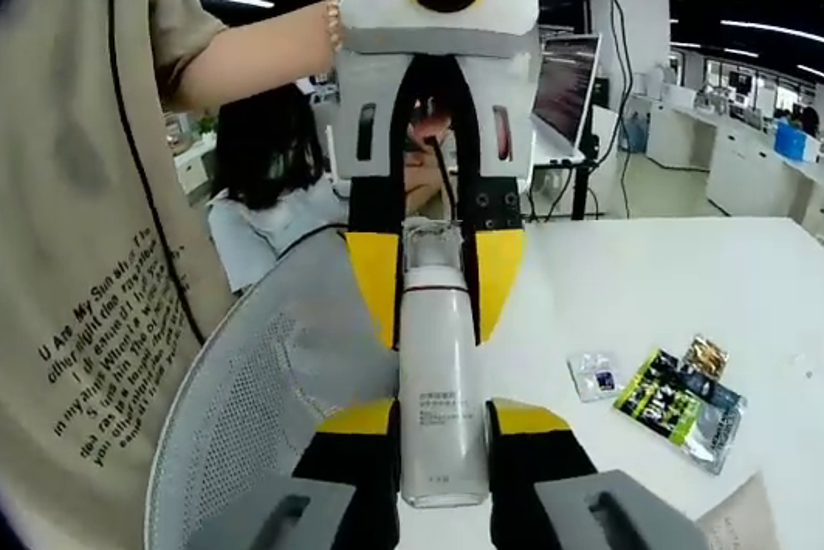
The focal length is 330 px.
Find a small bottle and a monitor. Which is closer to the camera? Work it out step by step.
Small bottle: pixel (442, 403), depth ≈ 9.7 cm
Monitor: pixel (569, 64), depth ≈ 55.9 cm
Compare the depths: 9.7 < 55.9
Closer: small bottle
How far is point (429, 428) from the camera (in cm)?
9.2
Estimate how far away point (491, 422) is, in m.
0.094
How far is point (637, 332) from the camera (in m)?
0.376
